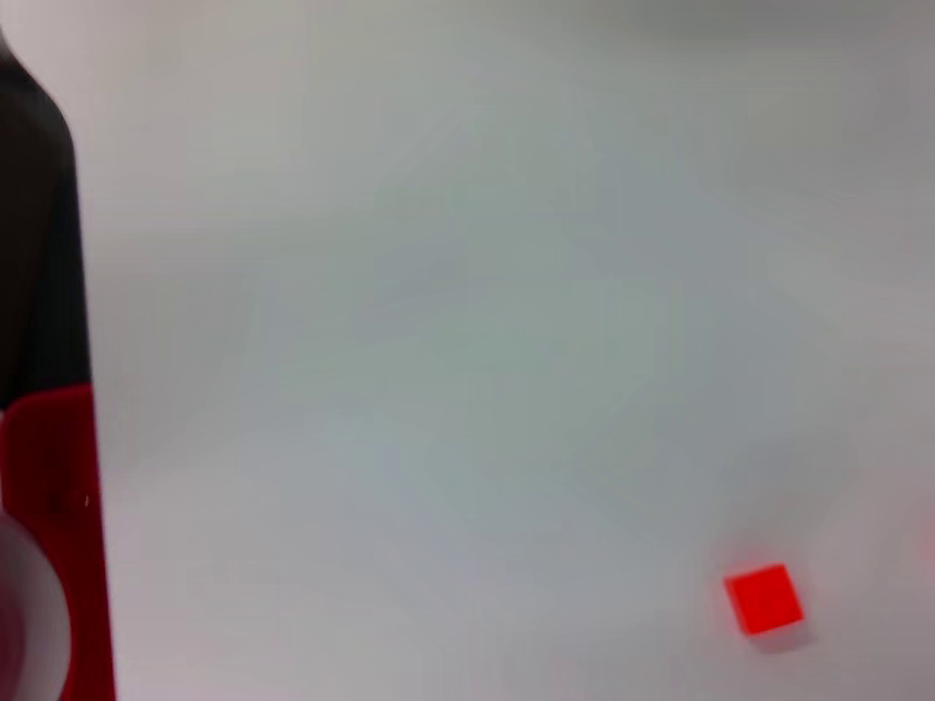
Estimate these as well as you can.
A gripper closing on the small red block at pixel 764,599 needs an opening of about 1.8 cm.
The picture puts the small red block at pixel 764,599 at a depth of 25.5 cm.
